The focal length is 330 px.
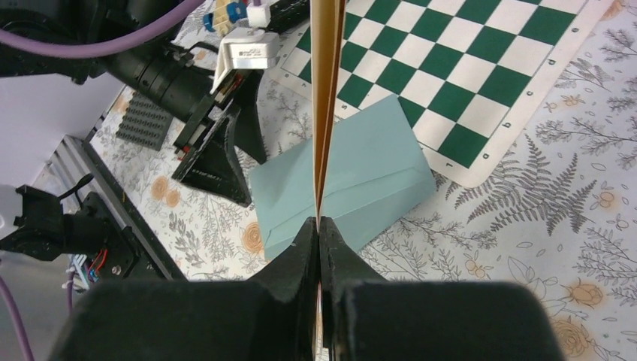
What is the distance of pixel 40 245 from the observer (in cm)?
44.1

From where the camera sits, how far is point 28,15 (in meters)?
0.235

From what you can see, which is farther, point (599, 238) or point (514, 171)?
point (514, 171)

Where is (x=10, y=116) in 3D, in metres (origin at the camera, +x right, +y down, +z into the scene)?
(-0.602, -0.132, 0.623)

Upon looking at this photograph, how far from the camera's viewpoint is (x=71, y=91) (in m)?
0.669

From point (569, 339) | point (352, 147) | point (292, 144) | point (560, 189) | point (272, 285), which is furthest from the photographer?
point (292, 144)

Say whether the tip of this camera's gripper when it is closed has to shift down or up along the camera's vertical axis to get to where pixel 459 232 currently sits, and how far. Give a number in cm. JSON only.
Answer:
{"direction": "down", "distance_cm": 2.8}

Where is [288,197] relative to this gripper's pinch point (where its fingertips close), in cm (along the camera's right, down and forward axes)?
(-4.0, -0.2, 26.0)

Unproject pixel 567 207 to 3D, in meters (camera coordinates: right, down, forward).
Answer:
(0.216, 0.021, 0.282)

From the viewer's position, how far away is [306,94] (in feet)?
1.441

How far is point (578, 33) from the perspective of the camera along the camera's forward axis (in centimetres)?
31.2

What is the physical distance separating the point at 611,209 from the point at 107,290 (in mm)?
355

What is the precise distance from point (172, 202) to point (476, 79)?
451 mm

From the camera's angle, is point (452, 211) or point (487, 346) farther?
point (452, 211)

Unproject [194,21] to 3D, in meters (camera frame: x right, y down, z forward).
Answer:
(-0.235, -0.302, 0.598)

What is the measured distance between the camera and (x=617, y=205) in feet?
0.879

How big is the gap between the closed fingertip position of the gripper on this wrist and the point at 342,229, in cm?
21.7

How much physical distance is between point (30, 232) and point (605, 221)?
0.640 meters

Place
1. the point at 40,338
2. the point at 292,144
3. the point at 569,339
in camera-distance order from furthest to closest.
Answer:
1. the point at 40,338
2. the point at 292,144
3. the point at 569,339

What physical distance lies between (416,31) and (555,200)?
0.794 ft

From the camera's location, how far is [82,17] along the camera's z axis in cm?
26.9

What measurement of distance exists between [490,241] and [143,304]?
12.78 inches

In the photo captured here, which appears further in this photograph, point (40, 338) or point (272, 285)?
point (40, 338)

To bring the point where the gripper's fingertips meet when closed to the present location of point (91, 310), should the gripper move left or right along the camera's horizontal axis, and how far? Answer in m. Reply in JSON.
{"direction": "left", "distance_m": 0.022}

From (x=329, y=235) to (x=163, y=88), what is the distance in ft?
0.895

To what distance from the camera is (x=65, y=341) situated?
1.19 inches

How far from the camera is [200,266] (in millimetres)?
446
